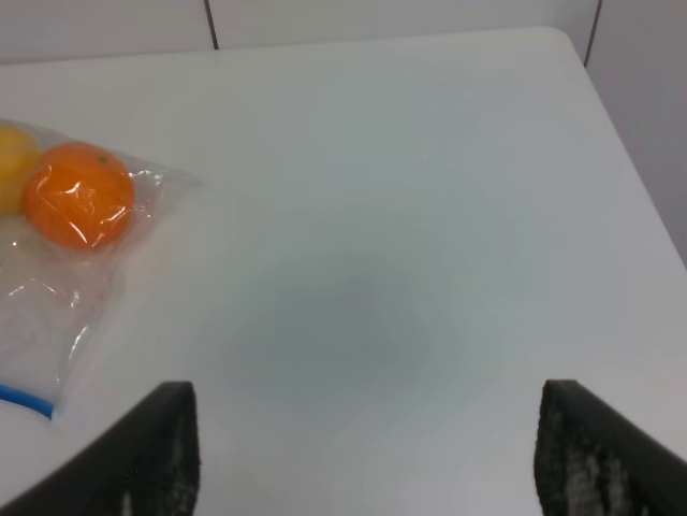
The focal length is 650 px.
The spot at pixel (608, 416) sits 4.0 in from the camera.
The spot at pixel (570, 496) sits 4.2 in from the camera.
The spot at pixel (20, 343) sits 17.4 in from the camera.
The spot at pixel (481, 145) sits 22.6 in from the camera.
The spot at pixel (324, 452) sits 15.4 in from the camera.
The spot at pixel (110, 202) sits 18.8 in from the camera.
